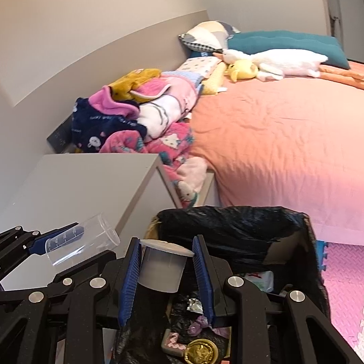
Assess if the small grey lidded cup at pixel (163, 265) is at a larger distance from the camera than the spot at (187, 63). -> no
Okay, the bin at pixel (234, 225) versus the spot at (312, 152): which one's closer to the camera? -> the bin at pixel (234, 225)
Given the gold foil disc at pixel (201, 353) and the spot at (63, 152), return the one farther from the camera. -> the spot at (63, 152)
What's the depth of the spot at (155, 133) in this frame in meters? -> 0.748 m
